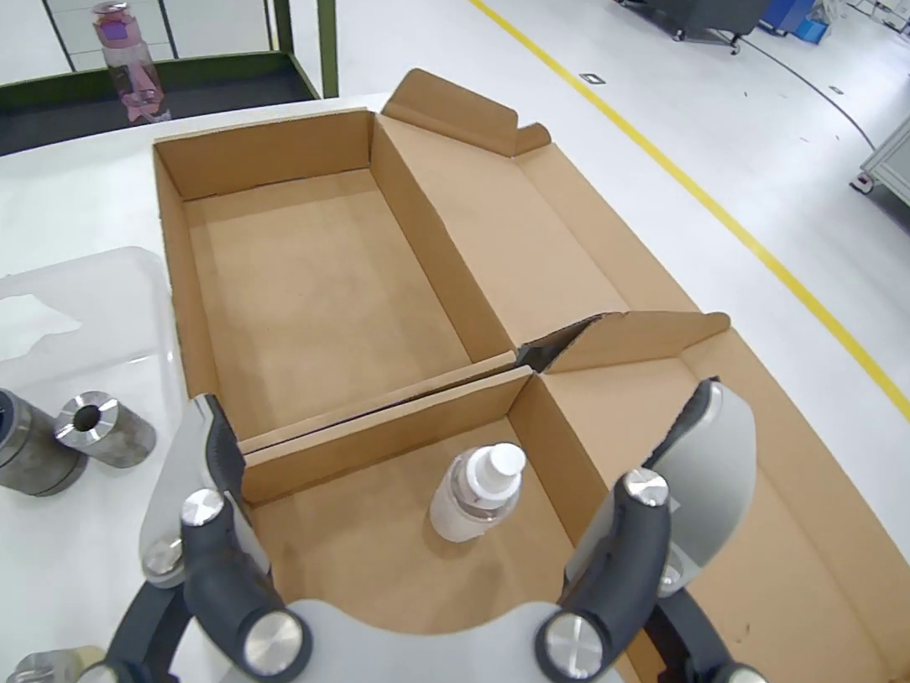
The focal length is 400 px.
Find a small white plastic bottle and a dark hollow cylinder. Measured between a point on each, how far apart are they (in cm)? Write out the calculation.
Small white plastic bottle: at (473, 491), depth: about 18.8 cm
Dark hollow cylinder: at (2, 442), depth: about 21.7 cm
Difference across the image: about 26.8 cm
Depth difference = 21.7 - 18.8 = 2.9 cm
Straight-line distance = sqrt(difference across the image^2 + depth difference^2) = sqrt(26.8^2 + 2.9^2) = 27.0 cm
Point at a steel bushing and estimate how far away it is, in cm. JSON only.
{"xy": [103, 432], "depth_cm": 24.5}
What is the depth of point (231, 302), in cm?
35.6
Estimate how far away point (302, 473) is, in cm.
26.6
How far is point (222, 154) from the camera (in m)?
0.385
